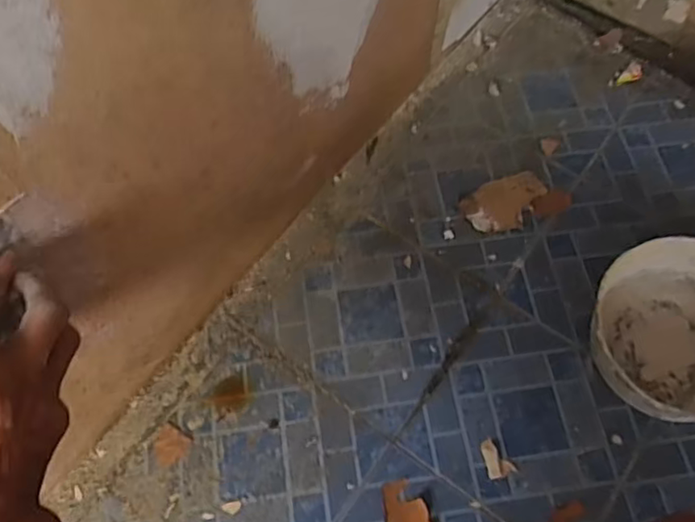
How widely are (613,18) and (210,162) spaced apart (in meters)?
0.672

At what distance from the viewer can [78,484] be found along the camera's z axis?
0.587 metres

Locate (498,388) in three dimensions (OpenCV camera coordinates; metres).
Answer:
(0.157, 0.133, 0.631)

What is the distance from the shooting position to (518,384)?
0.633 m

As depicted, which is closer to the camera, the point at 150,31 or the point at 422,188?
the point at 150,31

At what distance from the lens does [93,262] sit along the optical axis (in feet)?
1.502

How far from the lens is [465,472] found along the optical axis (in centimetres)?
59.1

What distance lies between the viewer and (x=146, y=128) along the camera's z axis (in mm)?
428

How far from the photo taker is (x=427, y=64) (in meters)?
0.816

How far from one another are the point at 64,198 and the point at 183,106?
10.7 cm

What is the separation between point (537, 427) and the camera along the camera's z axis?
623mm

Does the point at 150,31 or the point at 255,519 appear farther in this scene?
the point at 255,519

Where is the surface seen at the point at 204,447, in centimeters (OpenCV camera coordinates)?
(-14.3, 18.6, 60.3)

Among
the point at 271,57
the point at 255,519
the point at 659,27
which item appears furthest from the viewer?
the point at 659,27

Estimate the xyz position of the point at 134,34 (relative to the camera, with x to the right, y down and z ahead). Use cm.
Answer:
(-13.0, -13.8, 37.8)

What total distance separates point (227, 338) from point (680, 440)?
1.567 ft

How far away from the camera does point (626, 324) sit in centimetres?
65.7

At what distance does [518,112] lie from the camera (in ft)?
2.637

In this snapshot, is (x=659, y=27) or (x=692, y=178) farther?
(x=659, y=27)

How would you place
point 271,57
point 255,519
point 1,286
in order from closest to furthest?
point 1,286, point 271,57, point 255,519

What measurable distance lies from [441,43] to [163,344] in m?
0.520

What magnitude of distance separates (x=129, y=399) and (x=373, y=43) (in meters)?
0.451

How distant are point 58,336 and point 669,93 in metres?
0.795
